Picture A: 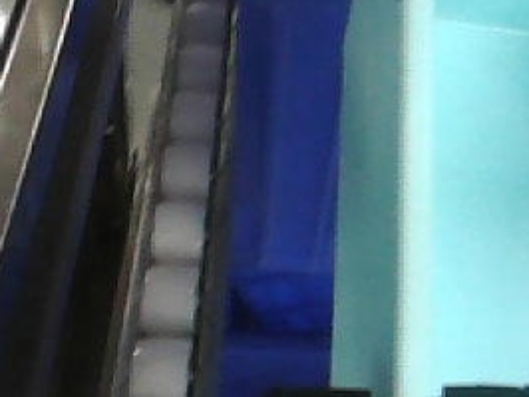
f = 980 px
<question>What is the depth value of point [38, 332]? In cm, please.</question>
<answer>44.6 cm</answer>
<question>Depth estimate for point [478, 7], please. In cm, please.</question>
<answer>23.9 cm</answer>
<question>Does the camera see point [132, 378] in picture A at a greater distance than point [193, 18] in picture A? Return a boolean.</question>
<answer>false</answer>
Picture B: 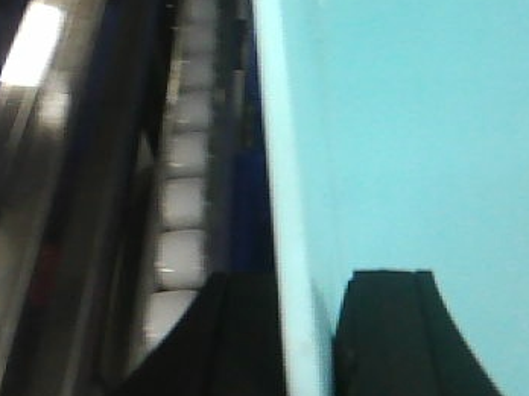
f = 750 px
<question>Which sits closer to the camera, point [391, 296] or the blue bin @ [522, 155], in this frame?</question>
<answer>point [391, 296]</answer>
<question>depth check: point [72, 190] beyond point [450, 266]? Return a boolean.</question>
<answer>true</answer>
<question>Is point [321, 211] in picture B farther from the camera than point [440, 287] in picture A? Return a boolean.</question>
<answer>false</answer>
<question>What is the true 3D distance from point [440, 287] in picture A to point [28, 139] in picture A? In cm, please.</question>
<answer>26.5 cm</answer>
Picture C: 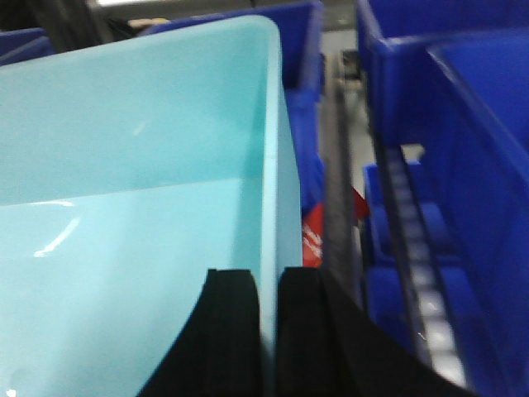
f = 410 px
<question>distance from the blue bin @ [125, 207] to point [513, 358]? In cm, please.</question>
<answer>33.2 cm</answer>
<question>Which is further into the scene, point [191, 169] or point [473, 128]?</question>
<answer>point [473, 128]</answer>
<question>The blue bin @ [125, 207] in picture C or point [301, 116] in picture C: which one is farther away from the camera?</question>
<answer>point [301, 116] in picture C</answer>
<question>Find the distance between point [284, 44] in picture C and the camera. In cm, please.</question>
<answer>96.0 cm</answer>
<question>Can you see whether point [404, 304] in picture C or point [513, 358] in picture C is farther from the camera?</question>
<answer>point [404, 304] in picture C</answer>
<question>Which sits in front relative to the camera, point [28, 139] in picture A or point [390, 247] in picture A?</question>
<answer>point [390, 247] in picture A</answer>
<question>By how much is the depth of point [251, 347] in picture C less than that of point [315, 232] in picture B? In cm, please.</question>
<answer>2.7 cm</answer>
